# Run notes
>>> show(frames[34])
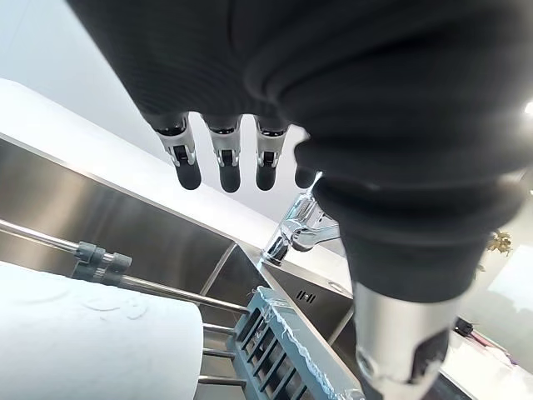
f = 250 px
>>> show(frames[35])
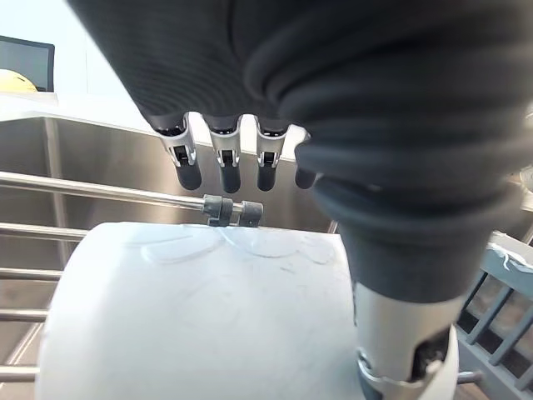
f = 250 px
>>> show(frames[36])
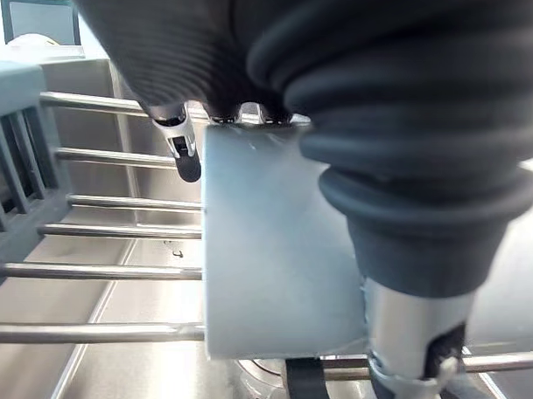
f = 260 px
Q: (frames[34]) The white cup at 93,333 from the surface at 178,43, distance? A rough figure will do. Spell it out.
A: Thirteen centimetres
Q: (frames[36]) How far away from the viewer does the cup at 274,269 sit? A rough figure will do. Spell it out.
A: Eight centimetres
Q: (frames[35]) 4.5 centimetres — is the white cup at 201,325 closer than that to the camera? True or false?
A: False
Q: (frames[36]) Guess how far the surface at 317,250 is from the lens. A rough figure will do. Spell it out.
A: Eight centimetres
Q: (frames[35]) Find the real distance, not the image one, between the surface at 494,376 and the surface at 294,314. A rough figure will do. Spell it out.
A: Seventeen centimetres
